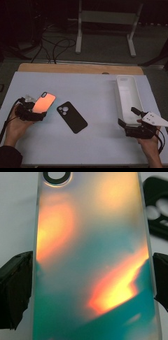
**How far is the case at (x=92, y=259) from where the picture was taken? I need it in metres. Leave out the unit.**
0.079

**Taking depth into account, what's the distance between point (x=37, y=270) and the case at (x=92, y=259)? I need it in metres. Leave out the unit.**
0.029

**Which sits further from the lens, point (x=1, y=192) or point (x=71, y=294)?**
point (x=1, y=192)

